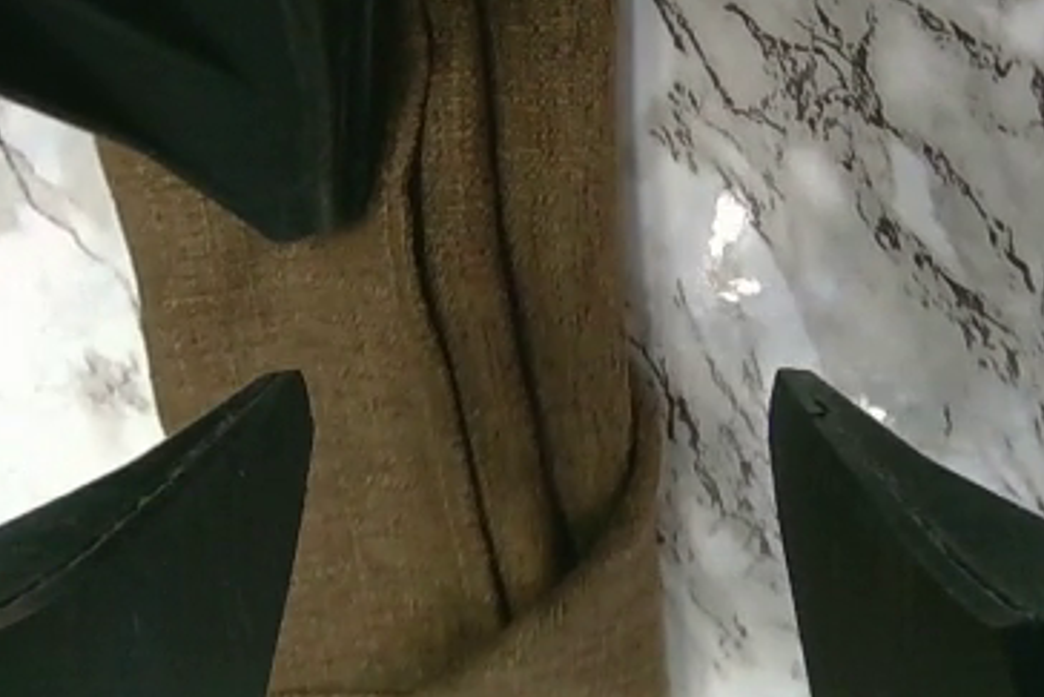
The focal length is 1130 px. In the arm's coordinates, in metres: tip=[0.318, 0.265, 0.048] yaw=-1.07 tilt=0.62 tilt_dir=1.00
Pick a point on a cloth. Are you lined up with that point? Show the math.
Cloth: pixel (468, 661)
Spot straight below the gripper: (584, 340)
Offset right in the picture ≈ -0.016 m
Offset up in the picture ≈ -0.055 m
Picture right, in the arm's axes = (cos(yaw), sin(yaw)) = (cos(-1.07), sin(-1.07)) = (0.480, -0.877)
Picture up, in the arm's axes = (-sin(yaw), cos(yaw)) = (0.877, 0.480)
Move = offset right × picture right + offset up × picture up = -0.016 × (0.480, -0.877) + (-0.055) × (0.877, 0.480) = (-0.056, -0.012) m
Goal = tip + move = (0.318, 0.265) + (-0.056, -0.012) = (0.262, 0.253) m
Length of the move = √((-0.056)² + (-0.012)²) = 0.057 m
Lined up (within 0.02 m)? 0.057 ≥ 0.02, so no
